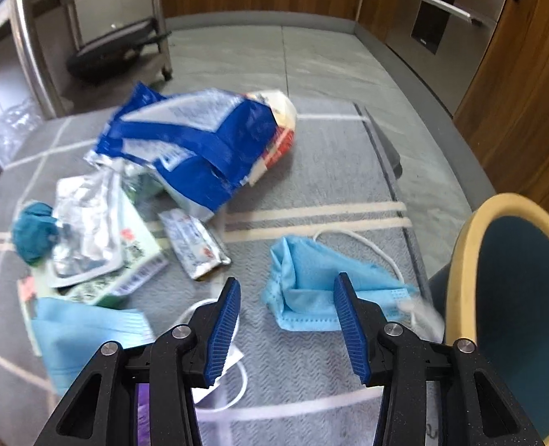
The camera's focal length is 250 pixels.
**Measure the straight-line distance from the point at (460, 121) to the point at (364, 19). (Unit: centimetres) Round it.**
98 cm

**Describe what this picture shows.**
A black two-fingered gripper reaches over a grey striped surface scattered with crumpled face masks, wrappers and other litter, with a round, wooden-rimmed container on the right.

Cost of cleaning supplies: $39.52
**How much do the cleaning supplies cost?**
$39.52

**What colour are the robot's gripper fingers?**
The gripper fingers are black.

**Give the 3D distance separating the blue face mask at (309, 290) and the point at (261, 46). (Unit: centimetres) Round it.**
114 cm

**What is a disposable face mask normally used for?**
It is worn over the nose and mouth to help limit the spread of germs.

